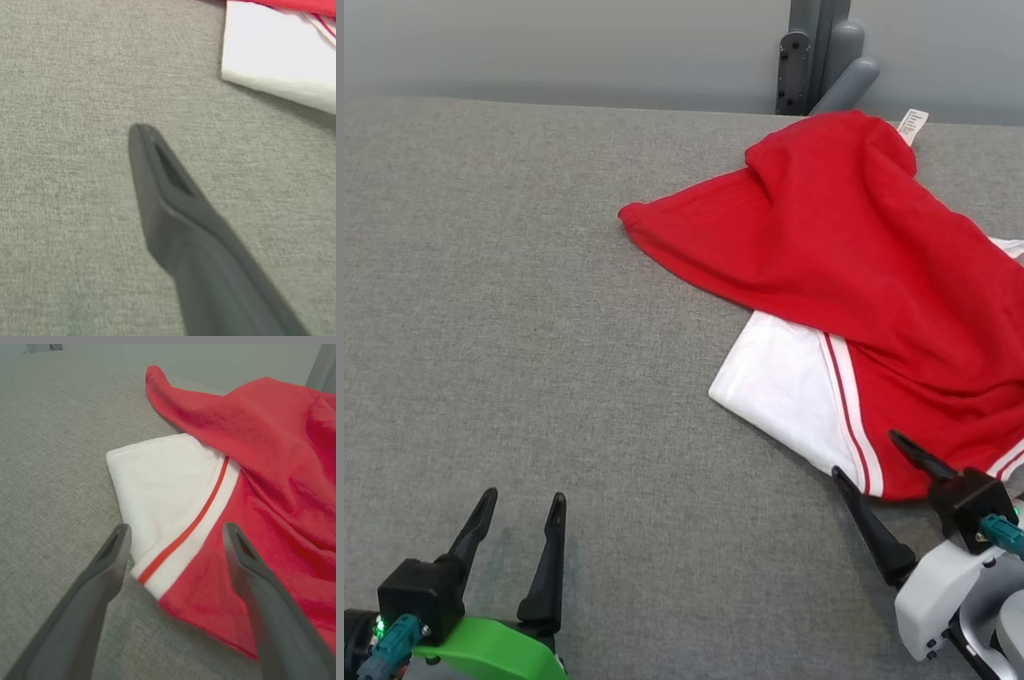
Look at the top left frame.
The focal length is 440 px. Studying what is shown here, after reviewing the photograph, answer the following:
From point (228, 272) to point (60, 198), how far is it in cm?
9.5

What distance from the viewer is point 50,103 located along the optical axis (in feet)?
0.610

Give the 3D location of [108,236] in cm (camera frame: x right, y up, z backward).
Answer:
(-2.1, -2.5, -16.3)

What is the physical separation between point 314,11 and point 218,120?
123 millimetres

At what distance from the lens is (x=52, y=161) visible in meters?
0.170

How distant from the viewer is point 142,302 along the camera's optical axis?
0.156m

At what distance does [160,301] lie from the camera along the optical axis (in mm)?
159

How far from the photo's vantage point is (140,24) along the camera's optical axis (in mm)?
250

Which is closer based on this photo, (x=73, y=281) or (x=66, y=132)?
(x=73, y=281)

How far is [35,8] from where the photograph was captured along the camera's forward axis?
8.84 inches

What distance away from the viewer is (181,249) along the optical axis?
3.45 inches

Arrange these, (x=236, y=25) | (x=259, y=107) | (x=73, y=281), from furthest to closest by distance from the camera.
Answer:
(x=236, y=25)
(x=259, y=107)
(x=73, y=281)

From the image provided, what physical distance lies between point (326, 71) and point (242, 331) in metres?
0.217

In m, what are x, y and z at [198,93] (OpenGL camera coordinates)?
(0.015, 0.037, -0.228)

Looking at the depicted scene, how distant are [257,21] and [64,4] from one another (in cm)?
11.7

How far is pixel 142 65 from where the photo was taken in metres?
0.226

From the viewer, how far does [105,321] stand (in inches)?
5.79

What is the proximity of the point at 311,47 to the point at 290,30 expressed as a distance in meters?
0.016

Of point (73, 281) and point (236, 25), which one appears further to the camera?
point (236, 25)

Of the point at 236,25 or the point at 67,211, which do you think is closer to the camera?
the point at 67,211

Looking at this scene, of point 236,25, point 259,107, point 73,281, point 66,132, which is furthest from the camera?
point 236,25

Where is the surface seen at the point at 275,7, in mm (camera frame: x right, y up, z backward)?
(66, 101, -296)

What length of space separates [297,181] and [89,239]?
0.100 metres
